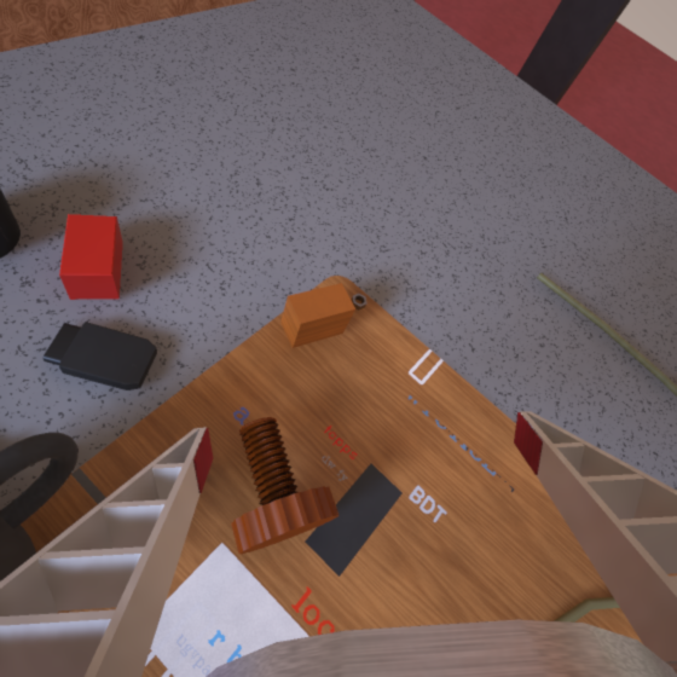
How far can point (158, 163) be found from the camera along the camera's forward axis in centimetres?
33.5

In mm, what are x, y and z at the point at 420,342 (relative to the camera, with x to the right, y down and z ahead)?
(56, 3, 312)

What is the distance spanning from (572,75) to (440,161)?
6.101ft

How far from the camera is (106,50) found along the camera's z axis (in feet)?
1.262

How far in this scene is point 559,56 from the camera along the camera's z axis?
1.816m

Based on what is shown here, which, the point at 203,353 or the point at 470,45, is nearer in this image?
the point at 203,353

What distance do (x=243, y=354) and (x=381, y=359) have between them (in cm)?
8.9

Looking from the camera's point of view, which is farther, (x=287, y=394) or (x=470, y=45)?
(x=470, y=45)

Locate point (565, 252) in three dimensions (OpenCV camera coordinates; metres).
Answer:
(0.202, -0.077, 0.404)

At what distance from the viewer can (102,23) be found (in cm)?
51.0

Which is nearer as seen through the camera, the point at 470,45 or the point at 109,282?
the point at 109,282

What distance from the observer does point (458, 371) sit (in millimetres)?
309

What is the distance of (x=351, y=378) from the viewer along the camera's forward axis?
0.285 metres

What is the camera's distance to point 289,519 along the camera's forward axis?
0.624 ft

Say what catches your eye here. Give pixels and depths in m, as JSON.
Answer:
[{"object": "bolt", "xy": [275, 487], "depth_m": 0.209}, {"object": "block", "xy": [317, 314], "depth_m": 0.266}, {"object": "nut", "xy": [360, 299], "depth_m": 0.315}, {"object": "plug", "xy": [102, 356], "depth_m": 0.244}]

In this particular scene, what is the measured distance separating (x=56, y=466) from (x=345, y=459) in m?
0.140

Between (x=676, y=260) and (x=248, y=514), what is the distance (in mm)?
467

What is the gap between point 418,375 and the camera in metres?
0.299
